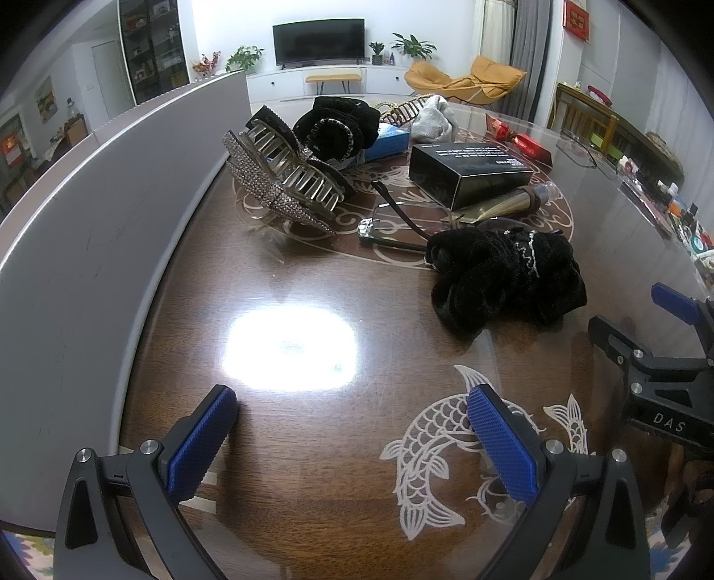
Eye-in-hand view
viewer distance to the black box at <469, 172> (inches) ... 6.9
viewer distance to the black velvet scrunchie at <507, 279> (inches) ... 4.8
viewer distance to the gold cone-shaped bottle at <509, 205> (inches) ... 7.1
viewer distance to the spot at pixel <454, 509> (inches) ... 3.3
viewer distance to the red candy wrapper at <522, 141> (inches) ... 11.3
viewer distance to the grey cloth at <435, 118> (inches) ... 10.1
